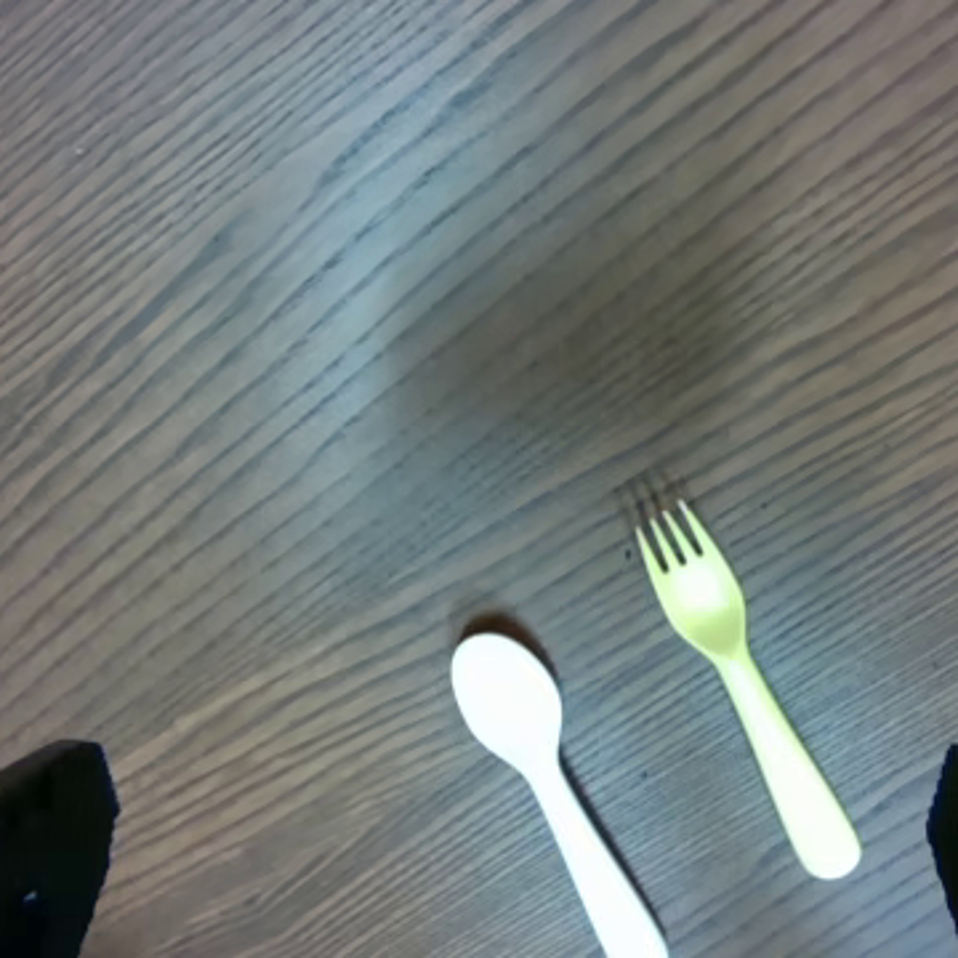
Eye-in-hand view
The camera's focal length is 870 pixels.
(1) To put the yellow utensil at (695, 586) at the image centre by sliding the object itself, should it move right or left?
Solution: left
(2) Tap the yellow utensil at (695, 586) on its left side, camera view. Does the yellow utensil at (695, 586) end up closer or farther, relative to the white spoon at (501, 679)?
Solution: farther
